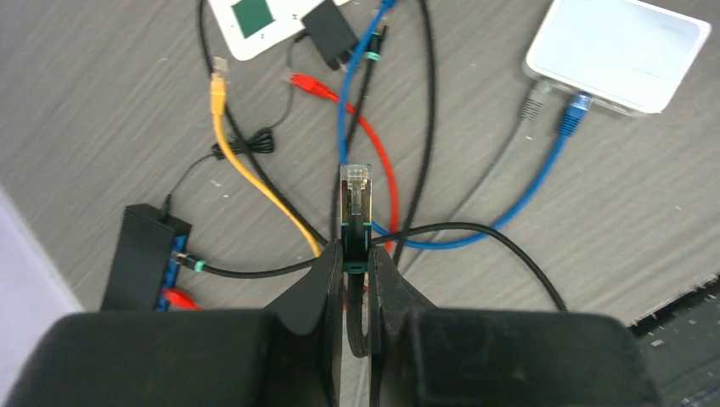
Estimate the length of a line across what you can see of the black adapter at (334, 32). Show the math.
Physical size ~ 3.3 cm
Edges: (315, 45), (348, 24)
Size in the image = sqrt((348 - 315)**2 + (45 - 24)**2) = 39 px
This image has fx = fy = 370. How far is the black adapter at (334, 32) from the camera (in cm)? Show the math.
Distance from the camera = focal length * physical size / size in the image = 370 * 3.3 / 39 = 31.3 cm
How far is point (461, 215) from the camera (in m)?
0.327
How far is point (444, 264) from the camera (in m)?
0.334
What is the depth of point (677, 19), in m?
0.258
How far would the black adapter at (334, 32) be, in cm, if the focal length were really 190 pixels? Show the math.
Distance from the camera = focal length * physical size / size in the image = 190 * 3.3 / 39 = 16.1 cm
